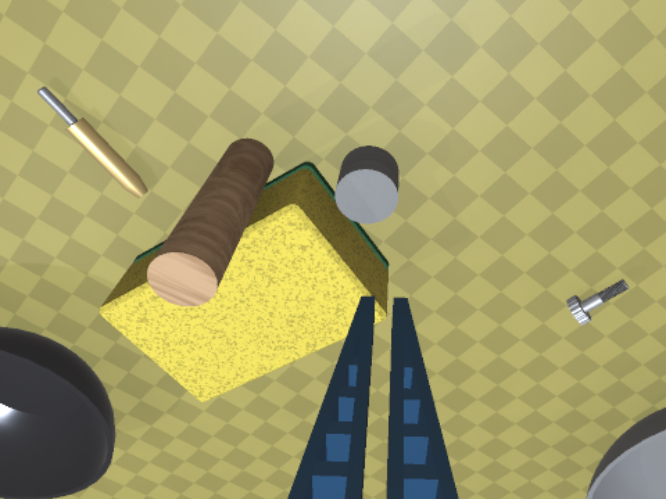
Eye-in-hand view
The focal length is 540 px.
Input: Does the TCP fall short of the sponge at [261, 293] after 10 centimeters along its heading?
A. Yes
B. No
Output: B. No
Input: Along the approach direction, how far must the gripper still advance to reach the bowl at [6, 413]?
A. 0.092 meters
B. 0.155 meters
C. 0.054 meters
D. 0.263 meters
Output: A. 0.092 meters
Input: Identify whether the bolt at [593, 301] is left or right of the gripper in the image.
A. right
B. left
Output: A. right
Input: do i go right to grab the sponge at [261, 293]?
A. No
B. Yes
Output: A. No
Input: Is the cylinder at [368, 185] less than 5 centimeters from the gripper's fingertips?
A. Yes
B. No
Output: B. No
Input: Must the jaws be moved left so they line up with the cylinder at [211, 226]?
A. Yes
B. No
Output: A. Yes
